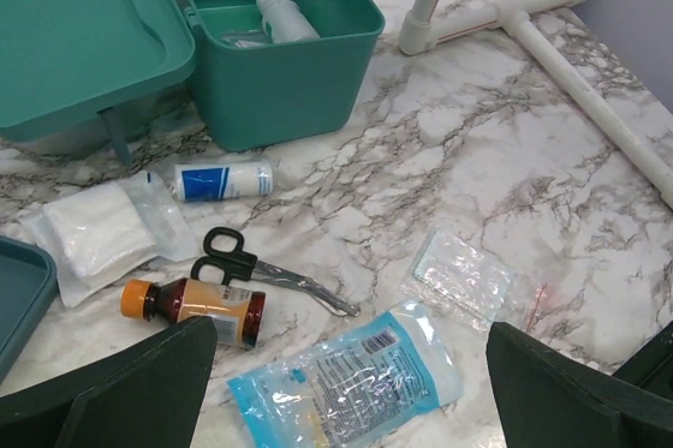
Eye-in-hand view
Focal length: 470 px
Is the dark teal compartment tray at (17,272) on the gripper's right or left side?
left

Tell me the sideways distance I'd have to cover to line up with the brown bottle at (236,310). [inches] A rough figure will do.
left 3 inches

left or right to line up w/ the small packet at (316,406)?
left

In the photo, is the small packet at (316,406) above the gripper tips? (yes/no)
no

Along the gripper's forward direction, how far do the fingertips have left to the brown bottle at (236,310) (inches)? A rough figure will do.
approx. 5 inches

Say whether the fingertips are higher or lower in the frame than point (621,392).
higher

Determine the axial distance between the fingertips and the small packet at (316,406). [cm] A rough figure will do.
approx. 7 centimetres

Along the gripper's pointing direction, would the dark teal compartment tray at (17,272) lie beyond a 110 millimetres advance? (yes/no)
yes

